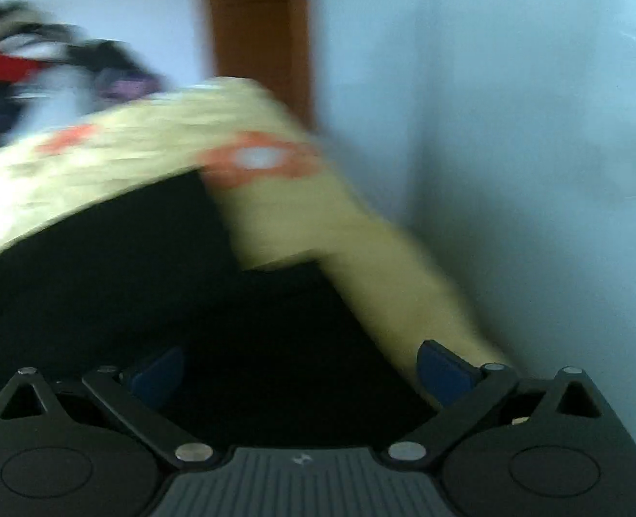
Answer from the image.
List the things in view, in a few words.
Gripper, black cloth, yellow bedspread, clothes pile, wall, brown wooden panel
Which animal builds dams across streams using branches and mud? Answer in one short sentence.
Beavers build dams from branches and mud.
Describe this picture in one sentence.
A blurry view past a dark gripper shows black cloth lying on a yellow bedspread with orange flowers, next to a pale blue wall, with a pile of clothes in the background.
What's the z-distance of the point at x=136, y=285 from the camera (inches)? Leave out the unit.
7.8
How much distance separates the camera from the spot at x=56, y=391 (inches)? Leave out the unit.
2.7
Which has the lower depth value, the spot at x=242, y=292 or the spot at x=304, y=26?
spot at x=242, y=292
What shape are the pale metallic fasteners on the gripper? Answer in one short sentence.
They are round.
